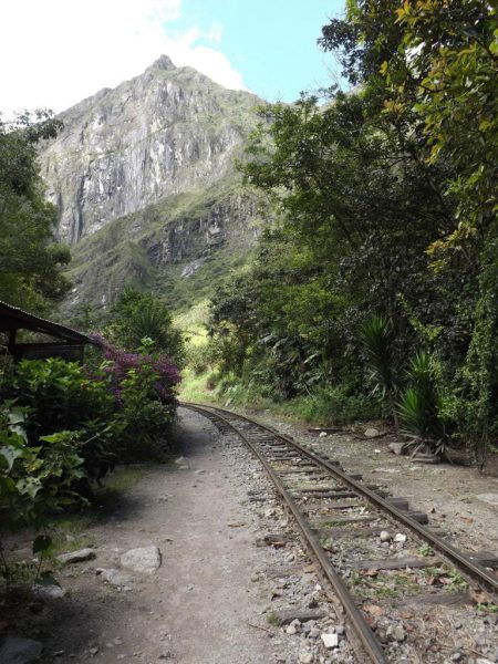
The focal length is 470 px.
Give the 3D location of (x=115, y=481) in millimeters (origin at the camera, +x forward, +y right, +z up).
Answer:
(7688, -2196, -2470)

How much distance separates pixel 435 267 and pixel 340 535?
4.90 meters

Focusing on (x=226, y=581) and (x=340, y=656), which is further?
(x=226, y=581)

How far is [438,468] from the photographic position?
26.8 feet

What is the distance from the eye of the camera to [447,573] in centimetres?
392

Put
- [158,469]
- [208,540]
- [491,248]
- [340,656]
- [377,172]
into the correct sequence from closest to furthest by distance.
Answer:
1. [340,656]
2. [208,540]
3. [491,248]
4. [158,469]
5. [377,172]

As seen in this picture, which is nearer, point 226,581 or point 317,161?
point 226,581

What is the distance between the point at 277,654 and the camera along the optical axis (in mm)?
3002

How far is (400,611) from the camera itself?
3.38 metres

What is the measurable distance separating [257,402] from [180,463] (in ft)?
39.1

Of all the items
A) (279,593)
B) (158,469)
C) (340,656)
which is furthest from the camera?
(158,469)

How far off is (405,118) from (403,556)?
9.26 meters

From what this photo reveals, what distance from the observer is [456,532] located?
4.98 metres

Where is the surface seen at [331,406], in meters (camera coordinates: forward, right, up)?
(14.02, 2.48, -2.24)

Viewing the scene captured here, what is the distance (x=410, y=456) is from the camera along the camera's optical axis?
920 cm

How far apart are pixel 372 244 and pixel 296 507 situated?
700 centimetres

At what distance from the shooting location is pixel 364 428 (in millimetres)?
12359

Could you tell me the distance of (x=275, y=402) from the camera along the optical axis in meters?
19.9

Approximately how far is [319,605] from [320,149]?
34.8ft

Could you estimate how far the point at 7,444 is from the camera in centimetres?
289

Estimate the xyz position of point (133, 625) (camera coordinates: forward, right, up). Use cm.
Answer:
(340, -84, -214)

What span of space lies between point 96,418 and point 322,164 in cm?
860

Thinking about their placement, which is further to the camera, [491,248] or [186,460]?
[186,460]
